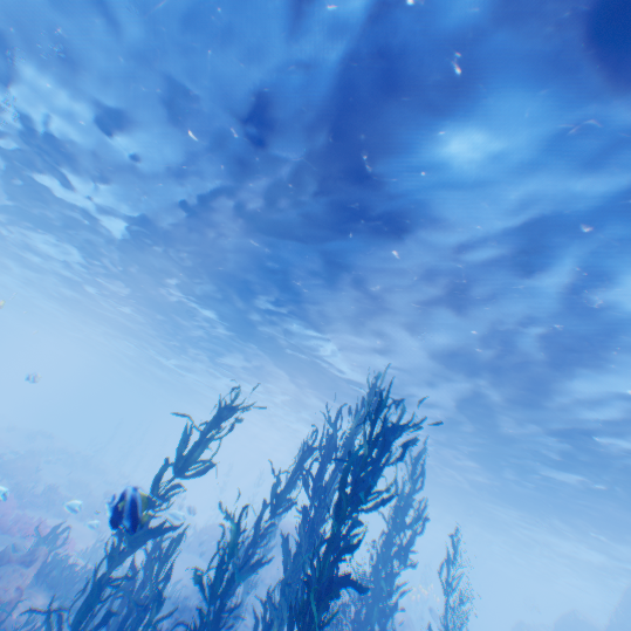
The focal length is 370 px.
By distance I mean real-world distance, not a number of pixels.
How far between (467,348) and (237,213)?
9099mm

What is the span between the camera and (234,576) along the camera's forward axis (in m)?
6.54

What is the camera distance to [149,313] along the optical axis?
25918mm

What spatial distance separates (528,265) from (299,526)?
25.8ft

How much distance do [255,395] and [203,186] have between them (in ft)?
81.0

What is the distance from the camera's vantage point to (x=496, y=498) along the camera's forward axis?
93.9 ft

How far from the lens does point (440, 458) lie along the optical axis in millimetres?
25965

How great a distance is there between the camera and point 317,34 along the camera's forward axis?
21.5 ft

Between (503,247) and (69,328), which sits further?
(69,328)

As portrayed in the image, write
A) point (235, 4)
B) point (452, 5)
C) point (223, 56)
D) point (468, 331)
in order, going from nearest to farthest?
point (452, 5) < point (235, 4) < point (223, 56) < point (468, 331)

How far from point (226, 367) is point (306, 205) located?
21.5 metres

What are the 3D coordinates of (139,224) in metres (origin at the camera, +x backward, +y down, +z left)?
(-15.45, -3.83, 7.34)

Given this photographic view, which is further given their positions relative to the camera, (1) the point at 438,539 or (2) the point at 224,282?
(1) the point at 438,539

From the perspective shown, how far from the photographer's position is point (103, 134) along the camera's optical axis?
1142 cm

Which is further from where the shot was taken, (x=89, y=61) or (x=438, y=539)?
(x=438, y=539)

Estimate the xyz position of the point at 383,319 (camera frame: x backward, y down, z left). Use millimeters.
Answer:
(-13823, 109, -2495)

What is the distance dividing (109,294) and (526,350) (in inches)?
1007

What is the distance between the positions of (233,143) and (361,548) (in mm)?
63122

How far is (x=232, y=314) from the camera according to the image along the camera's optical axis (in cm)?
1965

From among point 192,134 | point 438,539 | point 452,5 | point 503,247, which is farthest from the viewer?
point 438,539

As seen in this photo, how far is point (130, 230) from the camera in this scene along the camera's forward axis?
53.4ft

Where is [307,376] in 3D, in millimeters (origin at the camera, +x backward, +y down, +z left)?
(-23119, 3698, 510)

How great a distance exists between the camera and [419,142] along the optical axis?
7.49 m
